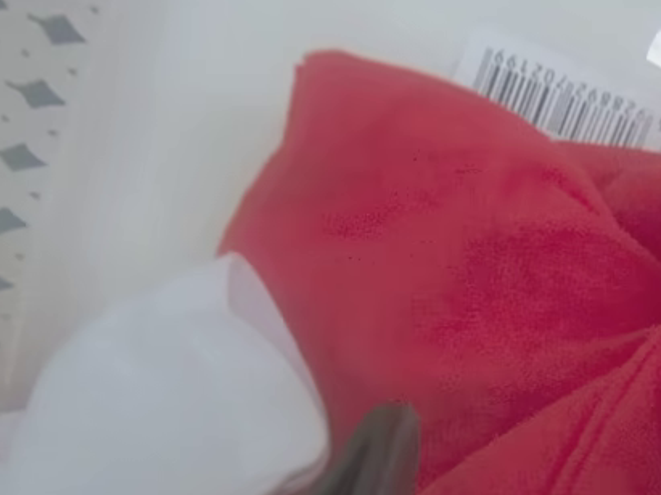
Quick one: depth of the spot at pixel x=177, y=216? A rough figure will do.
20 centimeters
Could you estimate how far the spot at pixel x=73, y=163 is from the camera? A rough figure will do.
20 centimeters
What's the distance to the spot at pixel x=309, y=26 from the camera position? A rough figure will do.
19 centimeters
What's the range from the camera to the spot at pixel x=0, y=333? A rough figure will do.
20 centimeters
